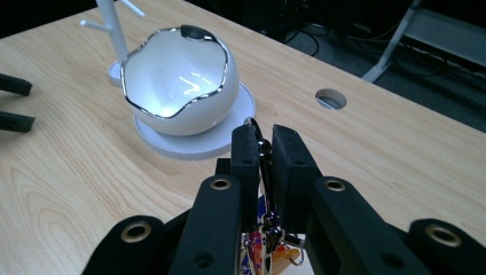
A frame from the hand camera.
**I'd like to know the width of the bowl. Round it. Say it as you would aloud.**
twelve centimetres

